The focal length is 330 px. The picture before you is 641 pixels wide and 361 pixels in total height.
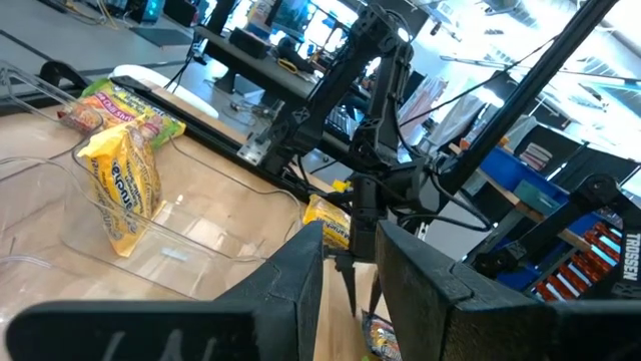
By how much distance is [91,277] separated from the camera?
1.086 feet

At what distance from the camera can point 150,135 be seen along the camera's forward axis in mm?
538

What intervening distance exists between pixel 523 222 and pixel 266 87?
85.70 inches

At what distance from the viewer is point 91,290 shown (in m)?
0.320

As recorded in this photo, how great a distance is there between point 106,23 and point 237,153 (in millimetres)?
4297

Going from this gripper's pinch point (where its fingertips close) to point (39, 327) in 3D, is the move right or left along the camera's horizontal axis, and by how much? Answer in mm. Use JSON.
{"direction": "left", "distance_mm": 41}

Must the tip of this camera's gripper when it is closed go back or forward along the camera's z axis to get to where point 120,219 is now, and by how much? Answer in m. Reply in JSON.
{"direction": "forward", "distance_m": 0.256}

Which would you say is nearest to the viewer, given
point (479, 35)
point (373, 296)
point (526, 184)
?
point (373, 296)

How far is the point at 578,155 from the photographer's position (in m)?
2.692

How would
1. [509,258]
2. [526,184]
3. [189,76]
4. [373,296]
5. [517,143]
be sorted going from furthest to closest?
[189,76], [517,143], [526,184], [509,258], [373,296]

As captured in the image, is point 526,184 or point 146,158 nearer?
point 146,158

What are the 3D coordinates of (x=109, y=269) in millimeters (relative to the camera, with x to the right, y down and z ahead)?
(-232, 93, 349)

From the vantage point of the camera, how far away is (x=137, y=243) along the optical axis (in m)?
0.397

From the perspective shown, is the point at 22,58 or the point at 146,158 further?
the point at 22,58

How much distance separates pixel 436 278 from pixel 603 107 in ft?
19.265

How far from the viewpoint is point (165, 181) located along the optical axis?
53.2cm

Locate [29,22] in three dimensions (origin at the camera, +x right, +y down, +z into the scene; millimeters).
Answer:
(-2577, -1414, 2825)

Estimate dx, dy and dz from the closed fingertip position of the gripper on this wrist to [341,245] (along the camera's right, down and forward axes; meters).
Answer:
(0.026, 0.104, 0.544)

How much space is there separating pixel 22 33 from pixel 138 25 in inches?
75.23

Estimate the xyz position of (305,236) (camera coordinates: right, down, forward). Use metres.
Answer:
(-0.005, 0.015, 0.093)

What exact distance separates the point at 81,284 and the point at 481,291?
383 mm

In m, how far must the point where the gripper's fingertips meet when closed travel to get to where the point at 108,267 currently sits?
0.349

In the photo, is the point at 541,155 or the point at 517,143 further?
the point at 517,143

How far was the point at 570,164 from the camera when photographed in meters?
2.672

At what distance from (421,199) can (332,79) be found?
32.1 centimetres

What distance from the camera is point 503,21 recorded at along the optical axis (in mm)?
4643

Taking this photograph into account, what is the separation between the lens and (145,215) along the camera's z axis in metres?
0.411
